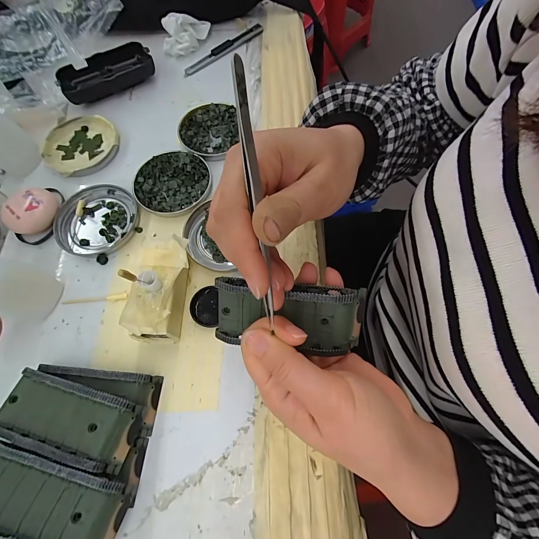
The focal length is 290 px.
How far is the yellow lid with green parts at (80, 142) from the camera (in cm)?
32.7
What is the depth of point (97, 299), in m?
0.260
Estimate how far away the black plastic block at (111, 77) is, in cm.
35.9
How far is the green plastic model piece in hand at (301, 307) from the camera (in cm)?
19.4
